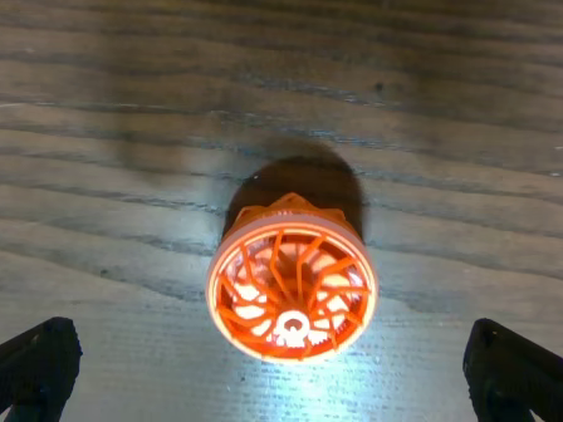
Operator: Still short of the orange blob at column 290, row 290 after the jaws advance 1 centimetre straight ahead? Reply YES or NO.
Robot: YES.
